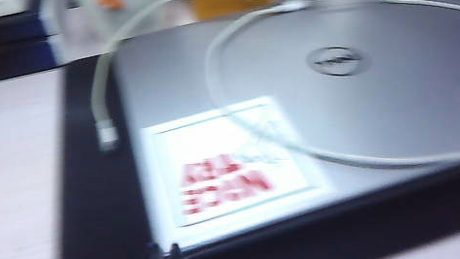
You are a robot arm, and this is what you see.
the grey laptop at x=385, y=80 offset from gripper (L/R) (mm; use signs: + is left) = -129
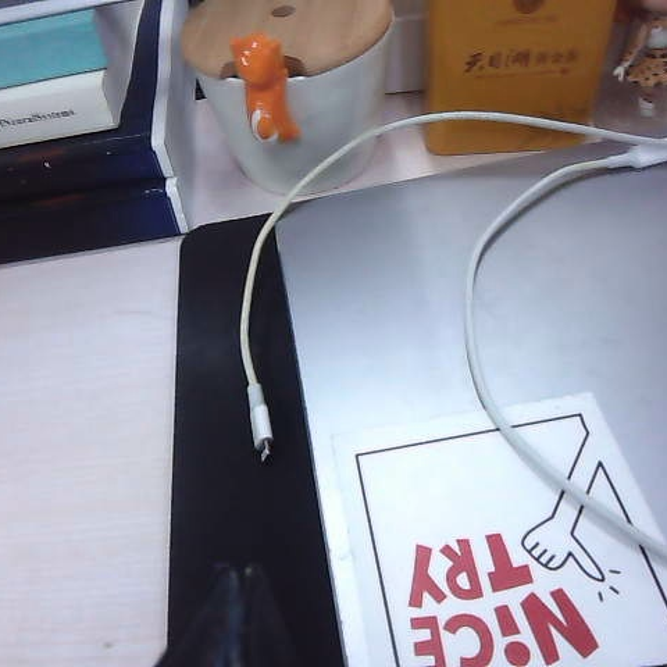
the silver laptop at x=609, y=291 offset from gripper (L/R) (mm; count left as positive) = -124
